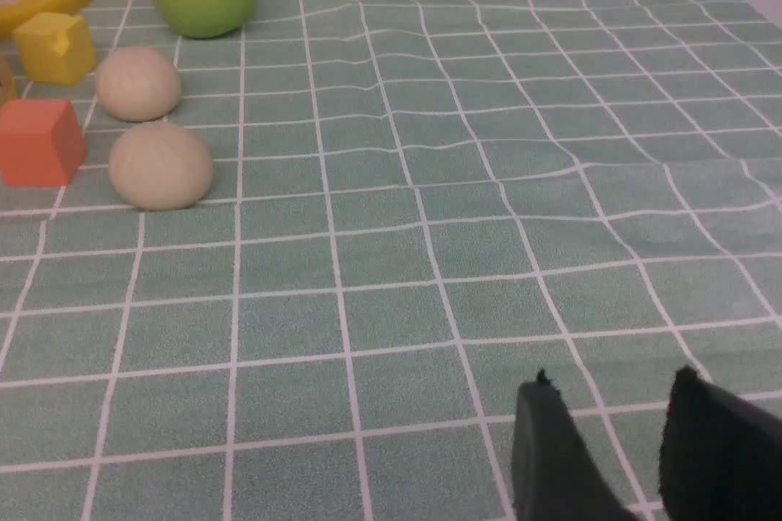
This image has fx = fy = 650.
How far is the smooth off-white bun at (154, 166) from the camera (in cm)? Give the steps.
True span ≈ 5.3 cm
Endpoints: (108, 166), (212, 166)
Span in pixels = 212 − 108 = 104 px
Depth = focal length × true span / span in pixels = 650 × 5.3 / 104 = 33.1 cm
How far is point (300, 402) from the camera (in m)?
0.262
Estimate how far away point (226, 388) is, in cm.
26.8
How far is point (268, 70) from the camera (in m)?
0.466
